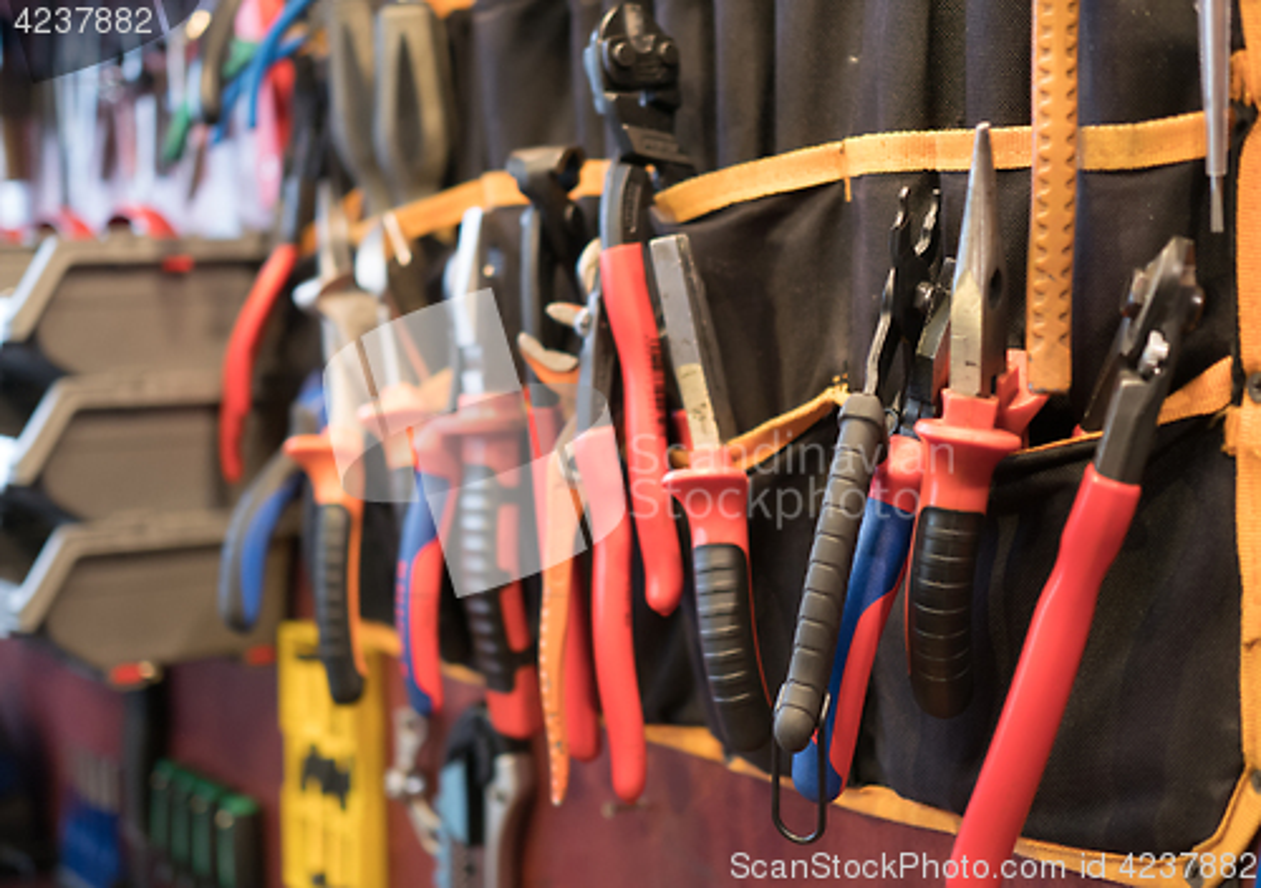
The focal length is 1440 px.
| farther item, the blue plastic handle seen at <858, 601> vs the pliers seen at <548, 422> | pliers |
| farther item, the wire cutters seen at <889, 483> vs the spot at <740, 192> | spot at <740, 192> |
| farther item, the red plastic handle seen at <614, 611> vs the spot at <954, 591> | red plastic handle seen at <614, 611> |
